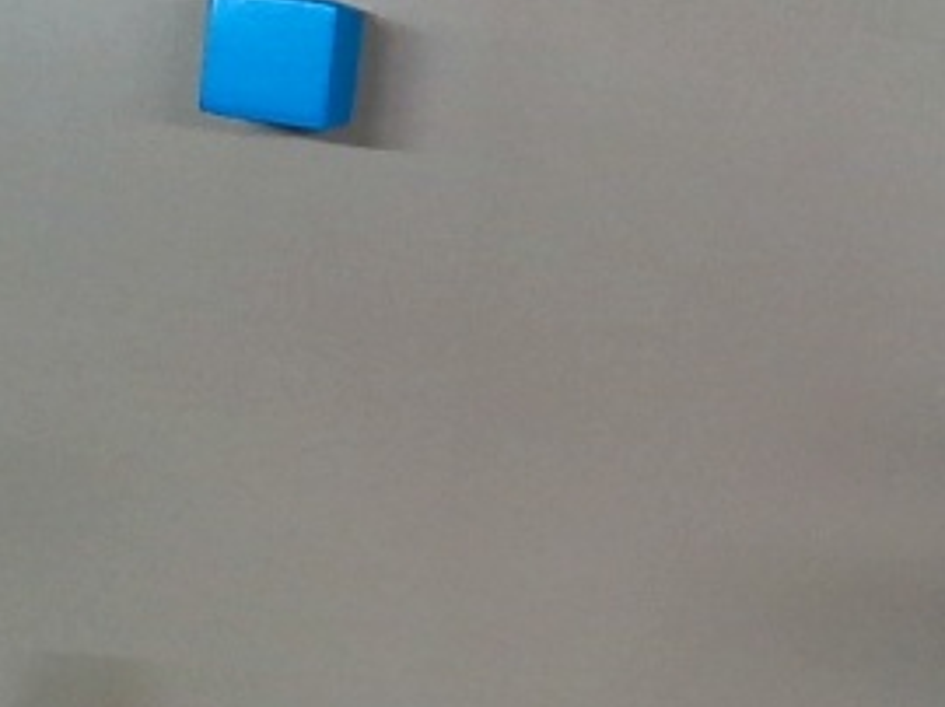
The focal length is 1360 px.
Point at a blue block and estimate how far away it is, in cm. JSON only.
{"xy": [281, 57], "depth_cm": 52.1}
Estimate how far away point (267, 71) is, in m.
0.522
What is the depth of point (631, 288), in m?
0.570
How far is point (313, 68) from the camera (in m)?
0.521
